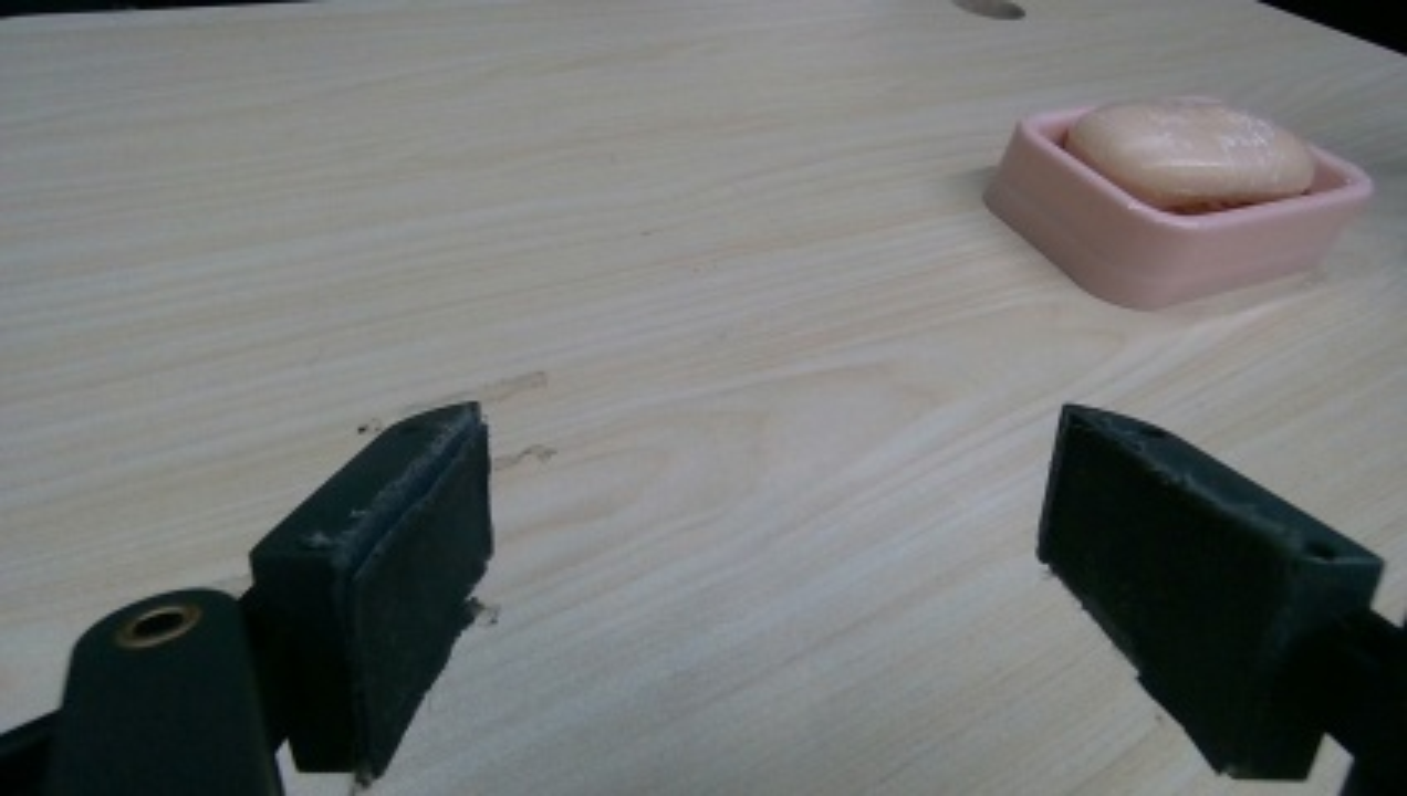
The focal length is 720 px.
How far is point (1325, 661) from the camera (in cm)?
6.3
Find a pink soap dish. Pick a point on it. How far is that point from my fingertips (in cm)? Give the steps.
Where the fingertips would meet: pixel (765, 446), depth ≈ 11.4 cm
Pink soap dish: pixel (1149, 257), depth ≈ 24.5 cm
Ahead = object depth - fingertip depth = 24.5 - 11.4 = 13.1 cm
Right of the fingertips ≈ 14.3 cm
Down from the fingertips ≈ -5.6 cm
Total distance = sqrt(ahead^2 + right^2 + down^2) = sqrt(13.1^2 + 14.3^2 + (-5.6)^2) = 20.2 cm
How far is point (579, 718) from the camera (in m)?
0.143
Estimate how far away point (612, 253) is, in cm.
25.0
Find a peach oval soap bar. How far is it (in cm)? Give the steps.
Position in the image: (1189, 154)
Opposite edges: (1073, 155), (1309, 155)
Span in pixels = 1309 - 1073 = 236 px
Physical span ≈ 8.5 cm
Depth = focal length * physical span / span in pixels = 720 * 8.5 / 236 = 25.9 cm
